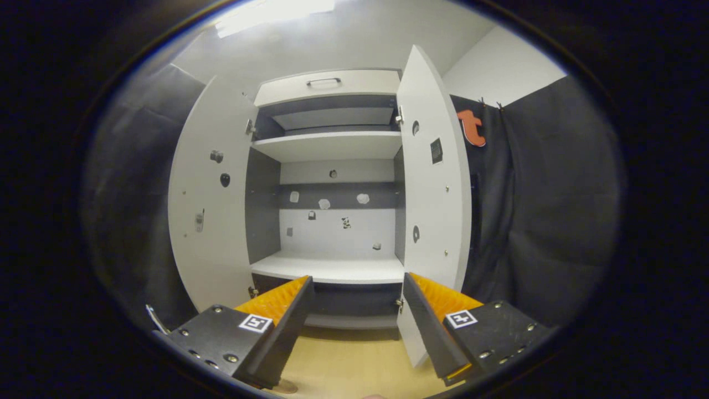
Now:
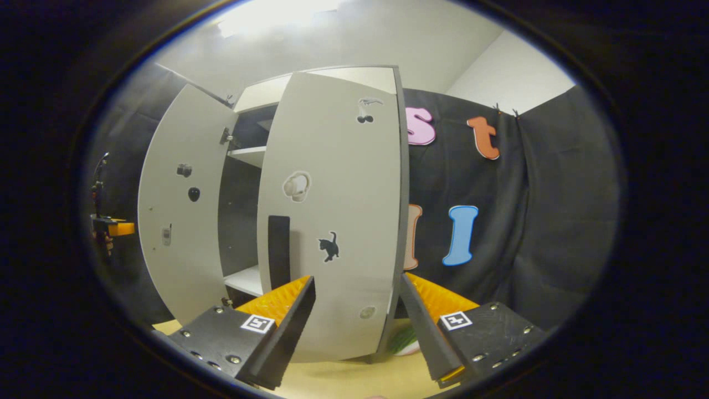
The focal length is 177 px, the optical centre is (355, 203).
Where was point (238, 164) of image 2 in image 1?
[259, 155]
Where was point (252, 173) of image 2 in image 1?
[270, 165]
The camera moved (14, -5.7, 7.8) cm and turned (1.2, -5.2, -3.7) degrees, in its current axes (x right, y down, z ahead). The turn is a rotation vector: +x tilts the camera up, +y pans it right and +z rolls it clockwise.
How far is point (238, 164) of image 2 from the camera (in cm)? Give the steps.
Same point in image 1: (259, 155)
Lens distortion: too large to triangulate
Depth ~ 54.6 cm
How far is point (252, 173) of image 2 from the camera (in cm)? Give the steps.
Same point in image 1: (270, 165)
Lens distortion: too large to triangulate
Depth ~ 63.3 cm
